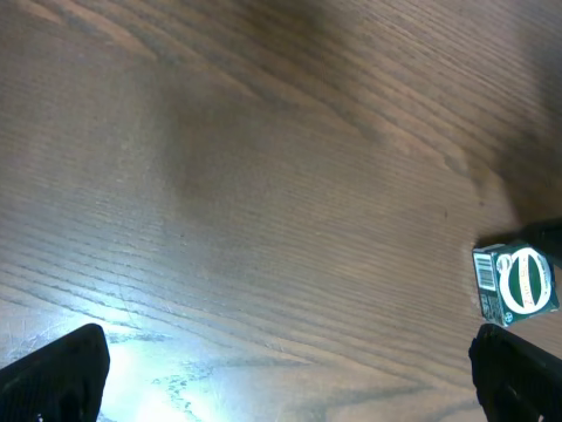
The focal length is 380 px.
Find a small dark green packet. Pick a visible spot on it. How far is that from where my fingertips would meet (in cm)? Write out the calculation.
Where the fingertips would meet: pixel (282, 346), depth ≈ 9.5 cm
Small dark green packet: pixel (513, 269), depth ≈ 31.4 cm
Forward = object depth - fingertip depth = 31.4 - 9.5 = 21.9 cm
Right of the fingertips ≈ 19.0 cm
Down from the fingertips ≈ 1.4 cm
Straight-line distance = √(forward² + right² + down²) = √(21.9² + 19.0² + 1.4²) = 29.0 cm
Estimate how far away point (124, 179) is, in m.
0.25
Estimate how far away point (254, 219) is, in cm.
27.7
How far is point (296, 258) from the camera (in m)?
0.29
